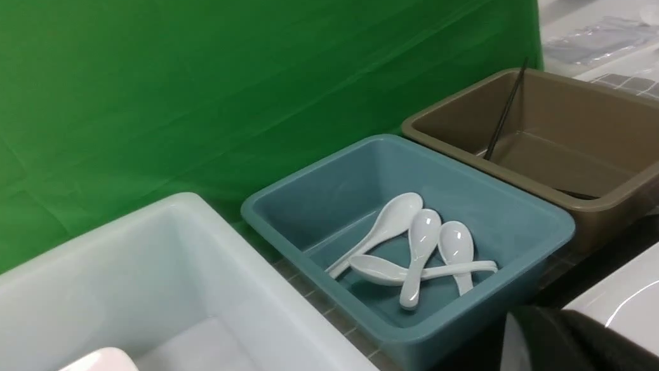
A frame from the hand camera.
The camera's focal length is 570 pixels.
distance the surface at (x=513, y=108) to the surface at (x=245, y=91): 41.7 cm
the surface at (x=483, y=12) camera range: 79.4 cm
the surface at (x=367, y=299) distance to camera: 61.7 cm
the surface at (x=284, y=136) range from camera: 68.6 cm
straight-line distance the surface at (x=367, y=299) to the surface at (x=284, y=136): 21.6 cm
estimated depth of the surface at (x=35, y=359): 56.2 cm
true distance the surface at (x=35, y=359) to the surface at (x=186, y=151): 25.3 cm
